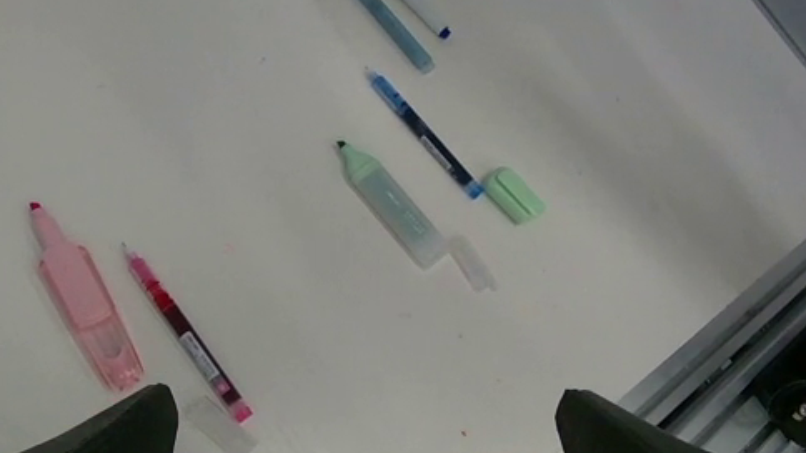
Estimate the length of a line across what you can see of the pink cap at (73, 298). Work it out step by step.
Actual size: about 2.7 cm
Edges: (56, 307), (104, 283)
Apparent size = sqrt((104 - 56)^2 + (307 - 283)^2) = 54 px
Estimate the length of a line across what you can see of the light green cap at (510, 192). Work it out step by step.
Actual size: about 4.4 cm
Edges: (491, 172), (534, 219)
Apparent size = sqrt((534 - 491)^2 + (219 - 172)^2) = 64 px
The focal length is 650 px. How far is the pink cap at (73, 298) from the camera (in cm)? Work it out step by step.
Distance = focal length * actual size / apparent size = 650 * 2.7 / 54 = 32.5 cm
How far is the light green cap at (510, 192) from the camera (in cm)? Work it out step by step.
Distance = focal length * actual size / apparent size = 650 * 4.4 / 64 = 44.7 cm
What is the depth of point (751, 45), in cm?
61.5
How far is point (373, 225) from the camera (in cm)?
42.5
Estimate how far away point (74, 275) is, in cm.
34.8
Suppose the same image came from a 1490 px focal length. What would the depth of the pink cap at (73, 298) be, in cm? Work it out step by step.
Distance = focal length * actual size / apparent size = 1490 * 2.7 / 54 = 74.5 cm
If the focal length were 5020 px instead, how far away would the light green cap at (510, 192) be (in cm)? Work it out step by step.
Distance = focal length * actual size / apparent size = 5020 * 4.4 / 64 = 345.1 cm
